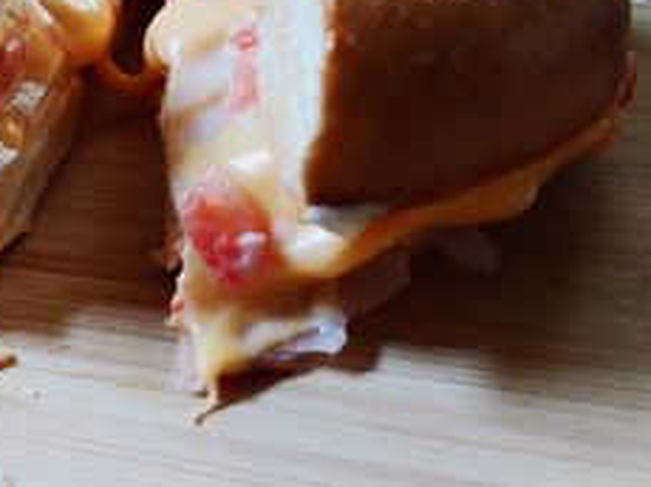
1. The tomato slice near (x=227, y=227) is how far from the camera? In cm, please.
34.2 cm
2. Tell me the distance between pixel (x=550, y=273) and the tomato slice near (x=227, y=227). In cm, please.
5.5 cm
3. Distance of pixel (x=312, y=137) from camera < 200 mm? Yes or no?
no
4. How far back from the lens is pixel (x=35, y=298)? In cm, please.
35.8 cm
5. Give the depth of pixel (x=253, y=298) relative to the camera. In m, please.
0.340 m
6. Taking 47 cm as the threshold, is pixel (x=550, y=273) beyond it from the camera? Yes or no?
no
